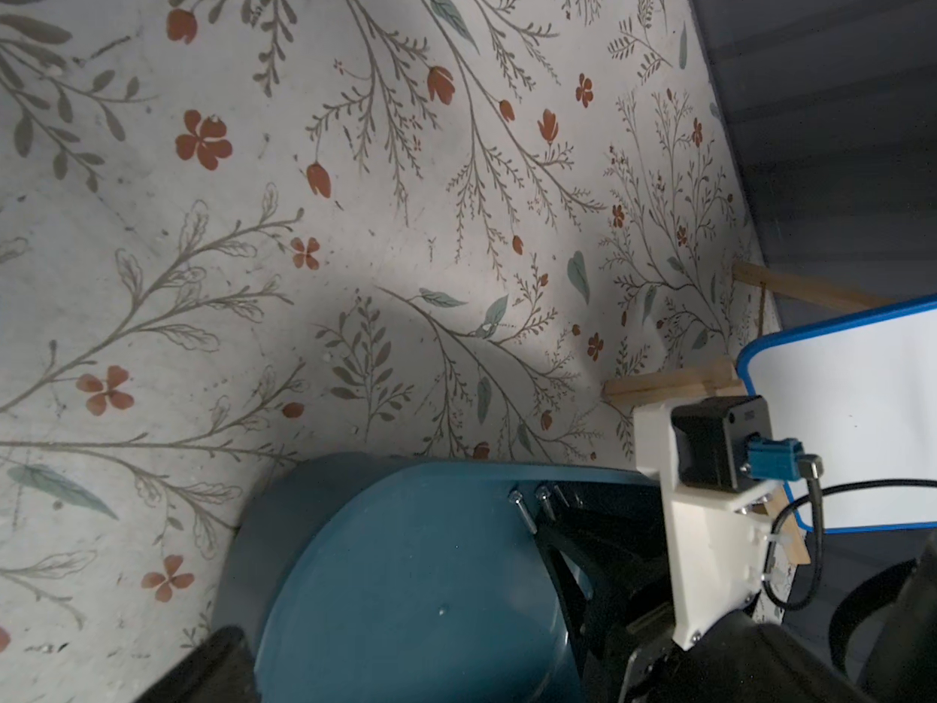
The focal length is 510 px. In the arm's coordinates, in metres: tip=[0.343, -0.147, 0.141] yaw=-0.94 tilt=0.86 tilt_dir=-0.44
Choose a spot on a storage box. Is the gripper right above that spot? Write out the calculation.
Storage box: pixel (396, 616)
Where the gripper would land: (242, 487)
Offset right in the image ~ 0.064 m
Offset up in the image ~ -0.072 m
Image right, in the arm's axes = (cos(yaw), sin(yaw)) = (cos(-0.94), sin(-0.94)) = (0.590, -0.808)
Image up, in the arm's axes = (-sin(yaw), cos(yaw)) = (0.808, 0.590)
Move = offset right * image right + offset up * image up = 0.064 * (0.590, -0.808) + (-0.072) * (0.808, 0.590) = (-0.020, -0.094) m
New position = tip + move = (0.343, -0.147) + (-0.020, -0.094) = (0.323, -0.241) m
Distance to move = sqrt((-0.020)**2 + (-0.094)**2) = 0.096 m
Lined up (within 0.02 m)? 0.096 >= 0.02, so no
